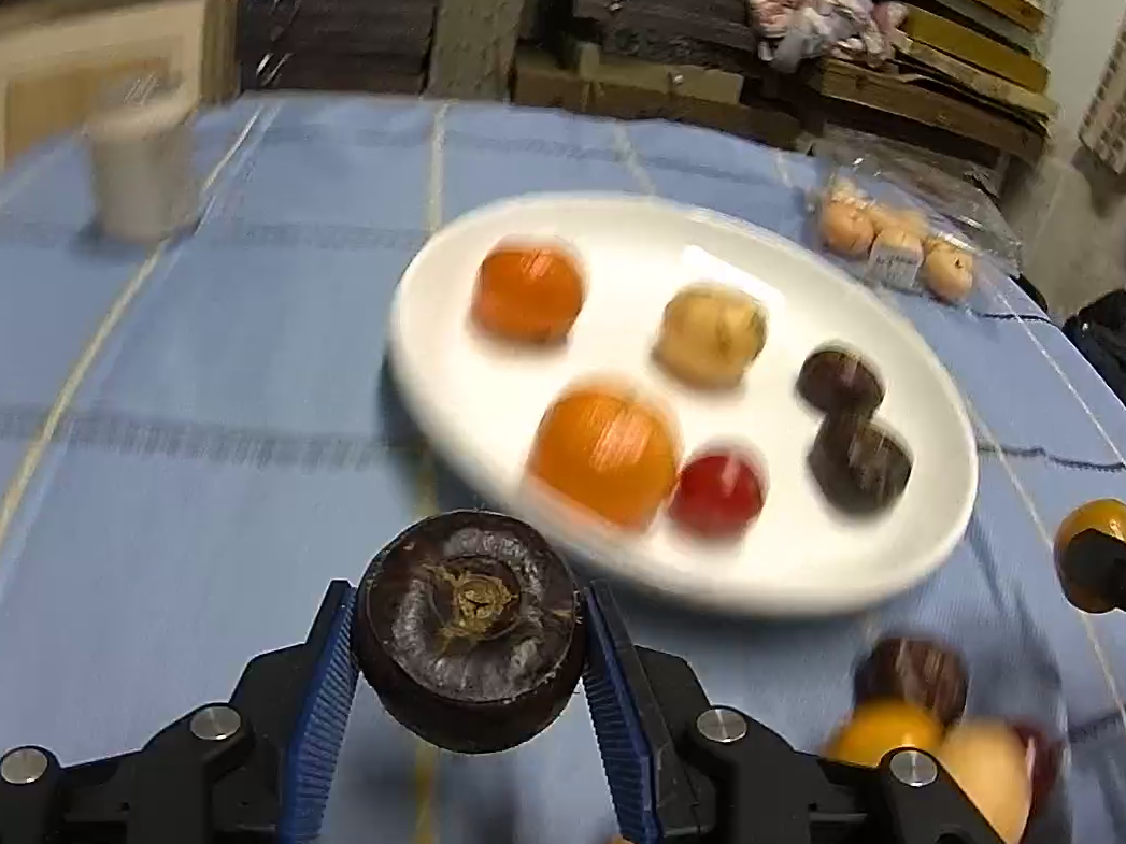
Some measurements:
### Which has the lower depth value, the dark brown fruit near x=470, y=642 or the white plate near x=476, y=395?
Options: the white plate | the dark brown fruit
the dark brown fruit

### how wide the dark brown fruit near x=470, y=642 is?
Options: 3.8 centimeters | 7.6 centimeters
3.8 centimeters

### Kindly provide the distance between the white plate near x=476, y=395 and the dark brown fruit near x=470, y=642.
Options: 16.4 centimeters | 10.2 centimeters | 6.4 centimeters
16.4 centimeters

